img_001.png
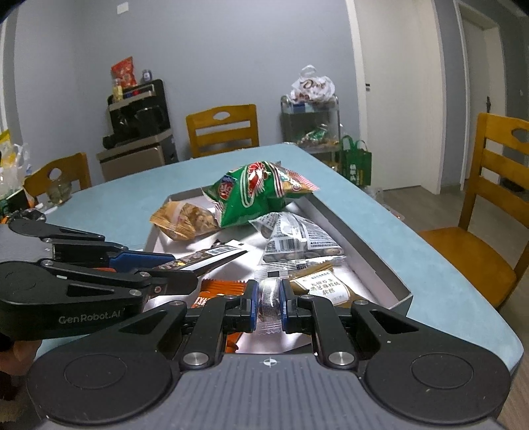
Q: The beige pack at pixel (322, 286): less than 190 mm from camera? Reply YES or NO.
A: YES.
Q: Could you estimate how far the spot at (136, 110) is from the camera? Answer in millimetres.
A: 1243
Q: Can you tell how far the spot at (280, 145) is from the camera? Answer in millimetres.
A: 752
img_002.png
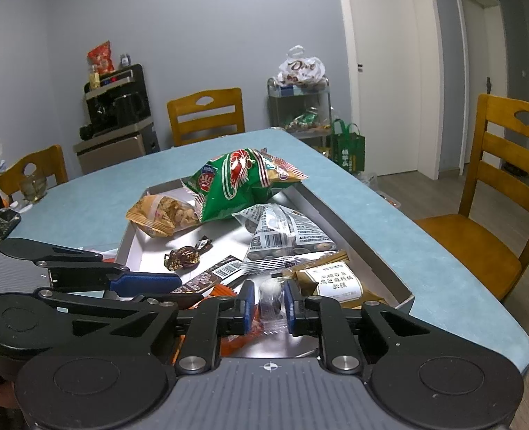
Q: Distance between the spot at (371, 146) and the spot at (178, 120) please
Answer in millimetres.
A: 1432
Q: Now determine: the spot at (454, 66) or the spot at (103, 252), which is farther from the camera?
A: spot at (454, 66)
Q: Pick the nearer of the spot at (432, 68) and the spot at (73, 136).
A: spot at (73, 136)
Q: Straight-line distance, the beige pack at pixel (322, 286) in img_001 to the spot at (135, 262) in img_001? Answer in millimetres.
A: 135
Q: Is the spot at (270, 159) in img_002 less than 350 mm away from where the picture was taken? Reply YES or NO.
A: YES.
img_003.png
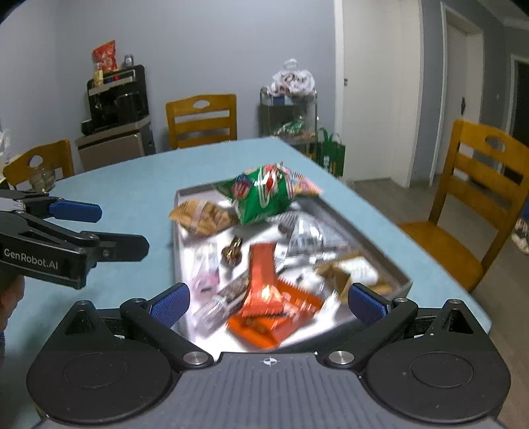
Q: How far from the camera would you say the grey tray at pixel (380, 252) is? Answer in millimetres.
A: 223
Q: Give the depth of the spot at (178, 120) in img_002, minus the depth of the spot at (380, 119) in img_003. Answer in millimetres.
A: -515
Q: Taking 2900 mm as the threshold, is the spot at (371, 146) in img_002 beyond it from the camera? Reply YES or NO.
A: NO.
